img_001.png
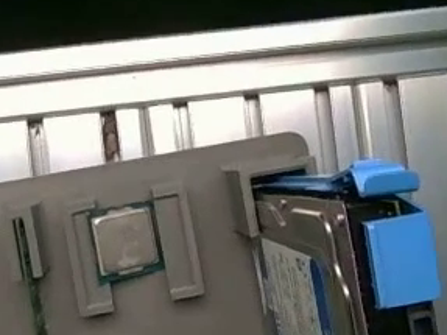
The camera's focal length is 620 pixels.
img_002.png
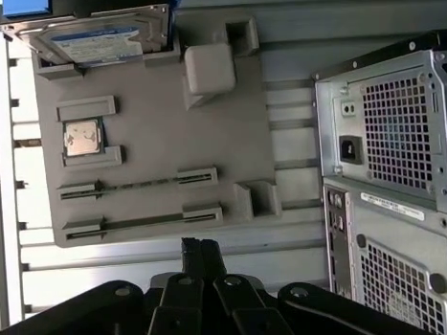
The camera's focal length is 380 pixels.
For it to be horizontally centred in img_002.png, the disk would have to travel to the right.
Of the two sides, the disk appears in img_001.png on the right.
